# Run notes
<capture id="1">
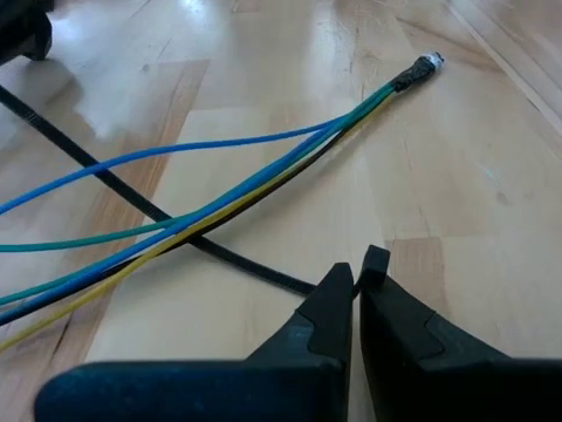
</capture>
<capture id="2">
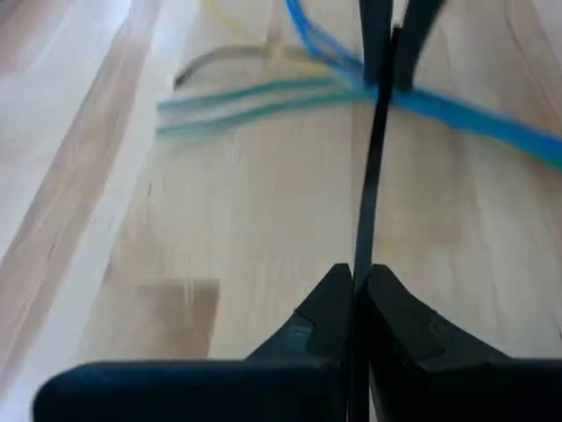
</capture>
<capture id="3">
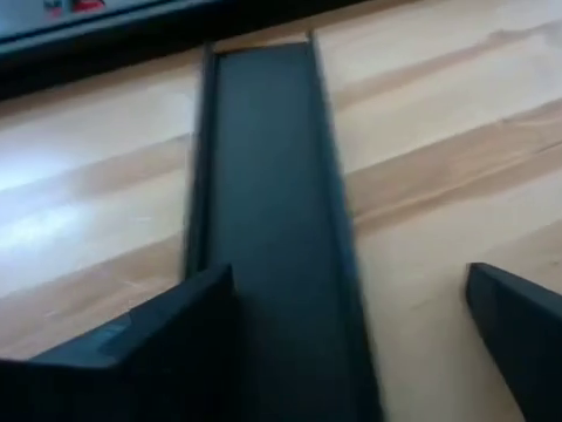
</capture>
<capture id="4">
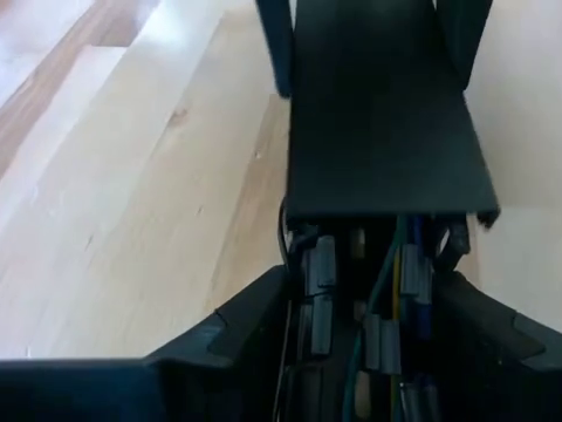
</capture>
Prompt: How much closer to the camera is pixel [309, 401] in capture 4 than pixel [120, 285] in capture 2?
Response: 85 millimeters.

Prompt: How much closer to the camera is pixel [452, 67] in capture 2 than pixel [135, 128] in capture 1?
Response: 42 millimeters.

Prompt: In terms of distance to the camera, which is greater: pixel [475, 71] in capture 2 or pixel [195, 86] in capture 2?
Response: Pixel [195, 86] in capture 2.

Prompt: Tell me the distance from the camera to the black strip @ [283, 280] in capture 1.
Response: Roughly 133 millimeters.

